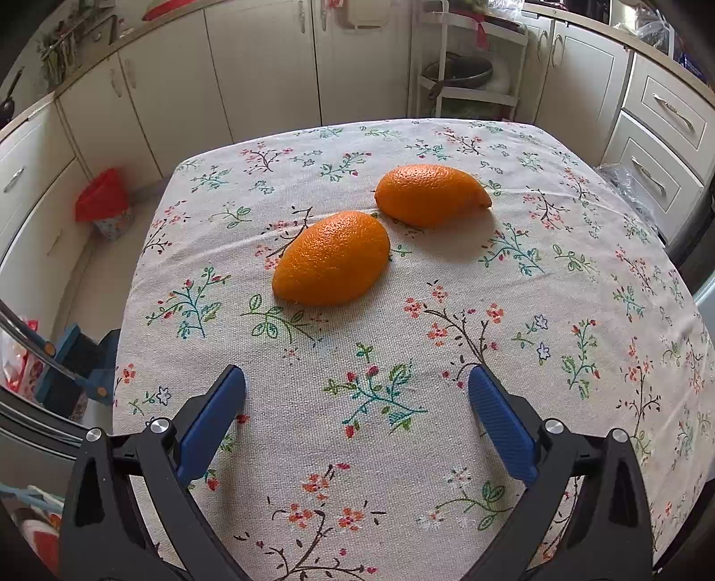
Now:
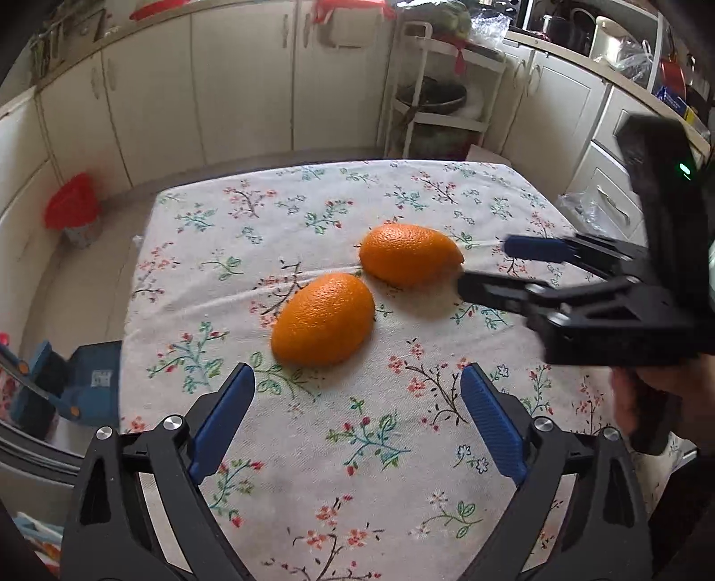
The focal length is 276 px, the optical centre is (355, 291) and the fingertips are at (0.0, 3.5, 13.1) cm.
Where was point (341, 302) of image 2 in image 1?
[349, 234]
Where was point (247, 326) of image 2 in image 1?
[250, 268]
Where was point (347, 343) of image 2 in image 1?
[355, 282]
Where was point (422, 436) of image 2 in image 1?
[442, 394]
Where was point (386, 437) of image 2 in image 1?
[397, 392]
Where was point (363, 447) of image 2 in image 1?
[367, 402]
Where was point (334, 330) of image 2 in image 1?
[341, 267]
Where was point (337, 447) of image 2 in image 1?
[336, 401]
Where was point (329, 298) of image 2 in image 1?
[336, 232]
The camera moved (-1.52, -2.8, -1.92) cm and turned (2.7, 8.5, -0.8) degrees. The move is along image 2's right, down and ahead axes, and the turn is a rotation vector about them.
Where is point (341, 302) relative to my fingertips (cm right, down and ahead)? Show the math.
Same point in image 1: (349, 234)
Lens distortion: small
Without the rotation = (349, 234) rotated by (-2.7, -8.5, 0.8) degrees = (309, 246)
Parallax in y = 246 - 302 = -56 px
Pixels from centre = 246 - 291 = -45 px
Depth = (focal length * move down - pixels from centre * move ahead) / parallax = (276 * (-2.8) - (-45) * (-1.92)) / (-56) = (-772.8 - 86.4) / (-56) = -859.2 / (-56) = 15.3 cm
Right of the camera = (x - centre x) * depth / focal length = (341 - 355) * 15.3 / 276 = -0.8 cm
Down from the camera = (y - centre y) * depth / focal length = (302 - 291) * 15.3 / 276 = 0.6 cm
From the fingertips = (right, down, depth) - fingertips = (-0.8, 0.6, 15.3) - (0.0, 3.5, 13.1) = (-0.8, -2.9, 2.2) cm
If I closed now, would that point be between the fingertips? no
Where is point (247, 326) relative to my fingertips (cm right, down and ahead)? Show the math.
Same point in image 1: (250, 268)
Lens distortion: small
Without the rotation = (250, 268) rotated by (-2.7, -8.5, 0.8) degrees = (201, 278)
Parallax in y = 278 - 326 = -48 px
Pixels from centre = 278 - 291 = -13 px
Depth = (focal length * move down - pixels from centre * move ahead) / parallax = (276 * (-2.8) - (-13) * (-1.92)) / (-48) = (-772.8 - 24.96) / (-48) = -797.76 / (-48) = 16.6 cm
Right of the camera ~ -6.9 cm
Down from the camera ~ 2.2 cm
From the fingertips = (right, down, depth) - fingertips = (-6.9, 2.2, 16.6) - (0.0, 3.5, 13.1) = (-6.9, -1.3, 3.5) cm
If I closed now, would that point be between the fingertips? no
